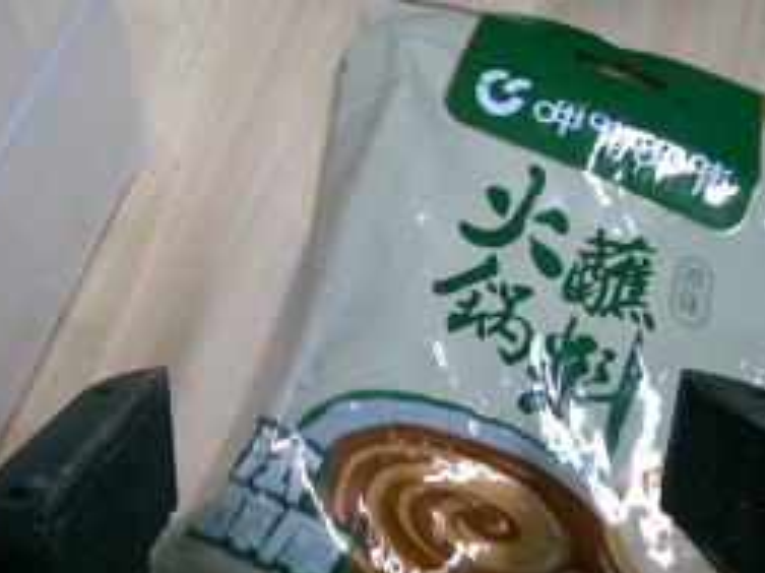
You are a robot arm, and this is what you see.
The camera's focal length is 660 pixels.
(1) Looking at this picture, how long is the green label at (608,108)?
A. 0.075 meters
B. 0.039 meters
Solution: A
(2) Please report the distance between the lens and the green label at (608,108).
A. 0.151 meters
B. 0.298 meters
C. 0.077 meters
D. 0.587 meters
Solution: A
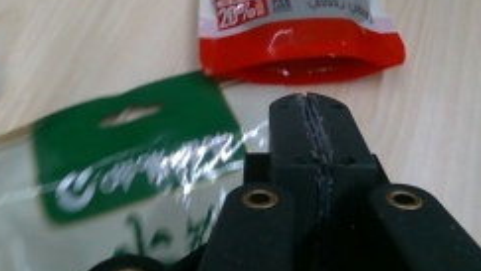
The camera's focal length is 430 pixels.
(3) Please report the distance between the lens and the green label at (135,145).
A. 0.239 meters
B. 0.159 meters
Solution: B
